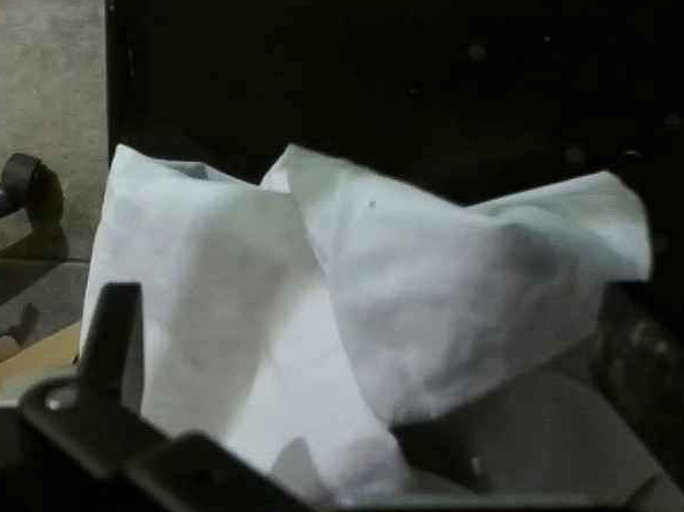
Operator: the depth at the cloth near (256, 295)?
Robot: 18.9 cm
Operator: camera to the surface at (486, 375) distance pls
Robot: 17.6 cm
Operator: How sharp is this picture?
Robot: Slightly blurry and grainy
Operator: If you measured straight from the cloth near (256, 295) to the surface at (455, 167) with a ruler, what would you get?
Robot: 13.0 cm
Operator: Estimate the camera's range to the surface at (355, 22).
Robot: 28.8 cm
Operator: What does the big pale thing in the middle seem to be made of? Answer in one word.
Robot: Fabric
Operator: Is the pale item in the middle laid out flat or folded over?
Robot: It is loosely folded over and crumpled.
